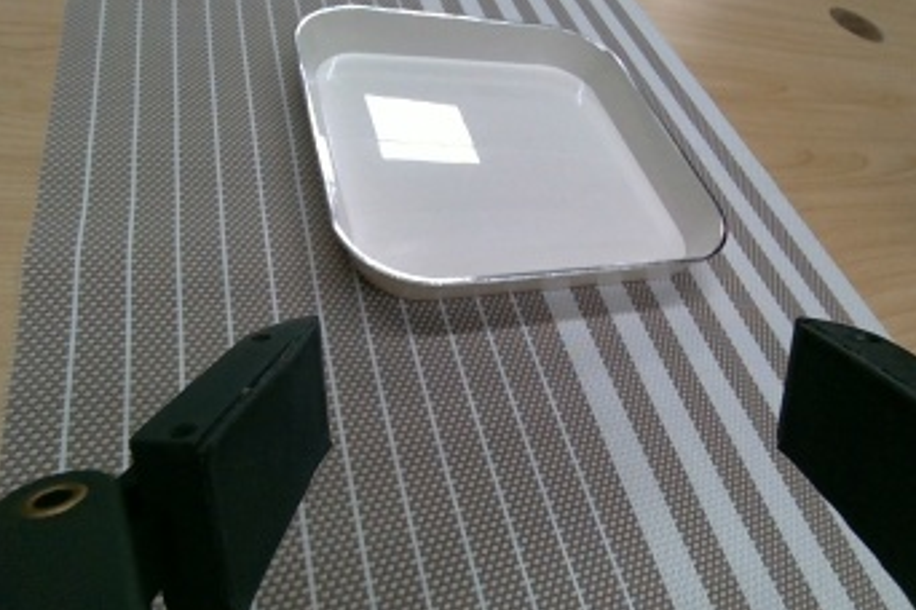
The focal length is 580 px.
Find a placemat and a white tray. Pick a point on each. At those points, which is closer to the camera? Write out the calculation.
Placemat: at (561, 496), depth ≈ 16.3 cm
White tray: at (512, 183), depth ≈ 23.4 cm
Depths: 16.3 < 23.4
Closer: placemat
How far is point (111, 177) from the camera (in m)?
0.184
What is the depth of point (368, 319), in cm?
17.9
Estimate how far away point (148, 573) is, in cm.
6.6
